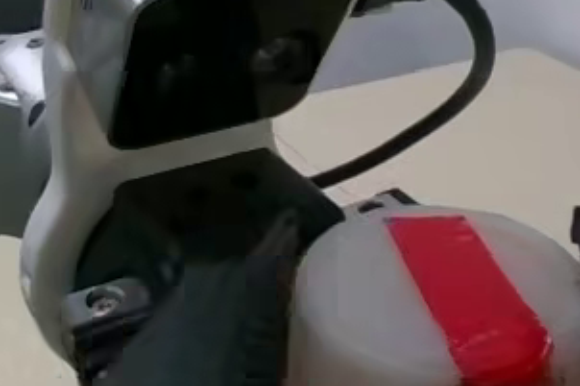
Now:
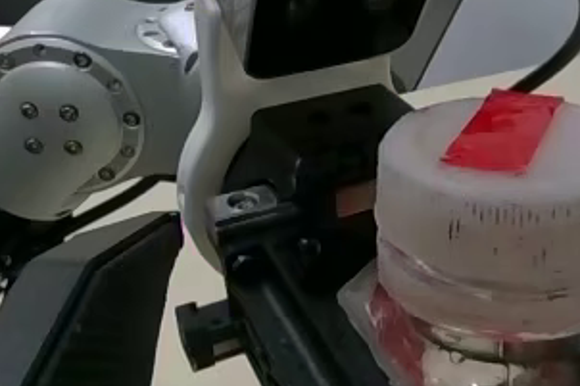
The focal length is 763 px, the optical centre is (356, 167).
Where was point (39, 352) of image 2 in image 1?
on the gripper
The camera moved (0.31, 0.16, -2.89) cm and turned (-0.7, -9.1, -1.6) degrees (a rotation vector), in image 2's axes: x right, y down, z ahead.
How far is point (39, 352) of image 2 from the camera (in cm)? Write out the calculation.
Match in image 1: it moves with the camera, so can't triangulate
Depth ≈ 6.5 cm
